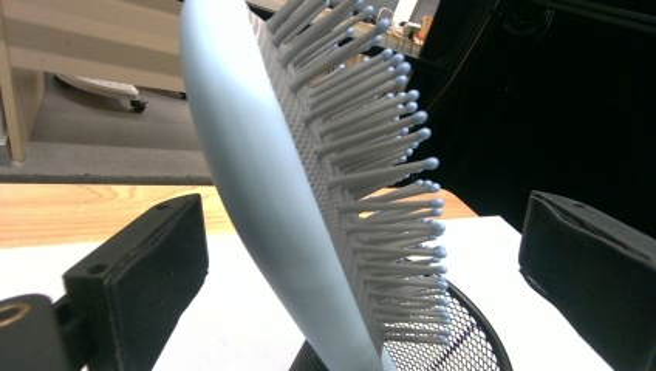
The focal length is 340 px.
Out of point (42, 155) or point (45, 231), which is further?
point (42, 155)

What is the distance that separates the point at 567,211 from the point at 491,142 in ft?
4.577

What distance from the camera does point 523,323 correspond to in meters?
0.327

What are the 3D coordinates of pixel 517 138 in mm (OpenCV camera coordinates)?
(699, -175, 1236)

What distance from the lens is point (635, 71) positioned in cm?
92.3

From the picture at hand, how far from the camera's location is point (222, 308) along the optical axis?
231 millimetres

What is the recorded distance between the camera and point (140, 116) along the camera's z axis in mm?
1588

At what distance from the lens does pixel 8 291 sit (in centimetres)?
19.3

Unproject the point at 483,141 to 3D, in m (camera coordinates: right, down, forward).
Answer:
(0.632, -0.180, 1.368)

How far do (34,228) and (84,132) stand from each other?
136.4 cm

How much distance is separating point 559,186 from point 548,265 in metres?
1.247

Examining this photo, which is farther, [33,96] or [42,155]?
[33,96]

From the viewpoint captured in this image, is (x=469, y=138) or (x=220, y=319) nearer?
(x=220, y=319)

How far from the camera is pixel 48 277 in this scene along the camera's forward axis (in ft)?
0.678

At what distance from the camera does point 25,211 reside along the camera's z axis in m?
0.262

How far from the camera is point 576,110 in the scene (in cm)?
106.2

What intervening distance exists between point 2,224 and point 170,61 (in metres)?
1.061
